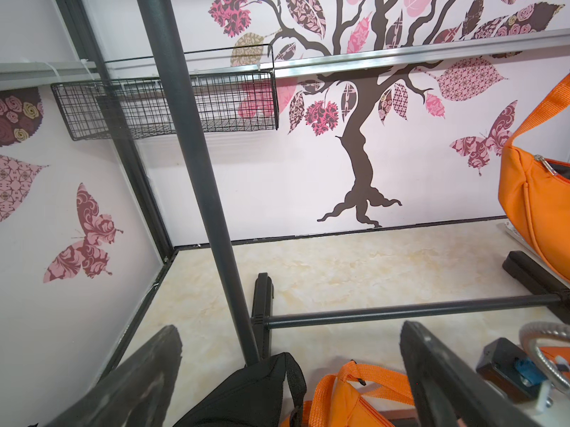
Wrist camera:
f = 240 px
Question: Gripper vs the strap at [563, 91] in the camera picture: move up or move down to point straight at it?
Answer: up

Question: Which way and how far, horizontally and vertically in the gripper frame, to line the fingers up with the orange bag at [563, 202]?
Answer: right 34.4 cm, down 4.3 cm

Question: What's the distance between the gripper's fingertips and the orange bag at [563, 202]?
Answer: 40.1 cm

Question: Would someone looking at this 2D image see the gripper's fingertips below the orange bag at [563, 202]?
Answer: yes

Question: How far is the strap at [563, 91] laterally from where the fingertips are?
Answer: right 32.9 cm

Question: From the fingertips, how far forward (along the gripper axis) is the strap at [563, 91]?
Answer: 24.6 cm

